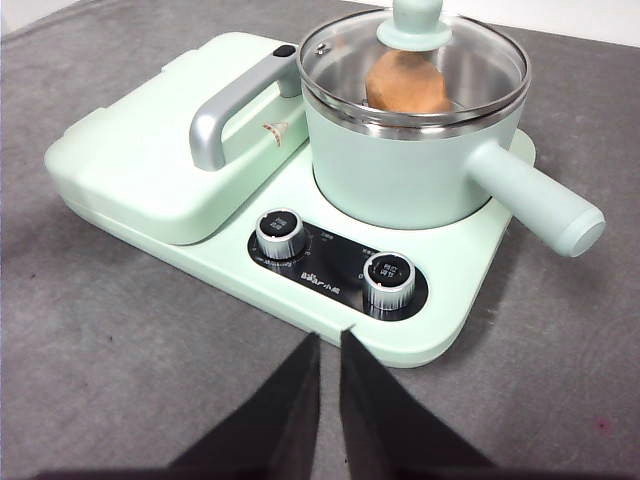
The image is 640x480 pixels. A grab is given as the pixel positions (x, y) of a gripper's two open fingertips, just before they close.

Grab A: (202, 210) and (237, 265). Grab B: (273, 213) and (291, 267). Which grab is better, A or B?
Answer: B

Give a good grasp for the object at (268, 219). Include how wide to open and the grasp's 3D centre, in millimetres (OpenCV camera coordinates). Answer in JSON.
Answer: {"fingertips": [[239, 220], [327, 261]], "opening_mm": 79, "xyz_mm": [-33, 1, 323]}

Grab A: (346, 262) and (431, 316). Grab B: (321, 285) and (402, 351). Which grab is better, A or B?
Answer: A

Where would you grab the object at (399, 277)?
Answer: [[346, 281], [430, 289]]

